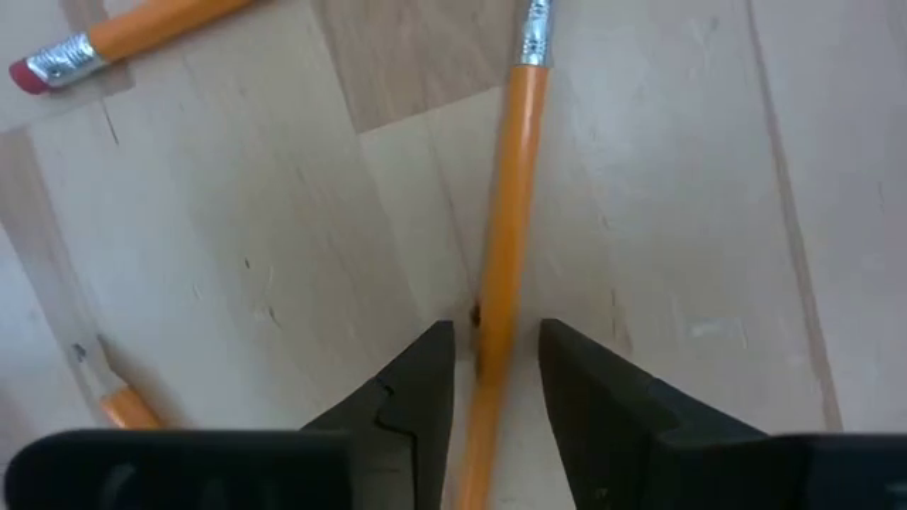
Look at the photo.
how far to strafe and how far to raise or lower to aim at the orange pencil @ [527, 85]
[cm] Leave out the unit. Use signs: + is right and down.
[0.2, -5.6]
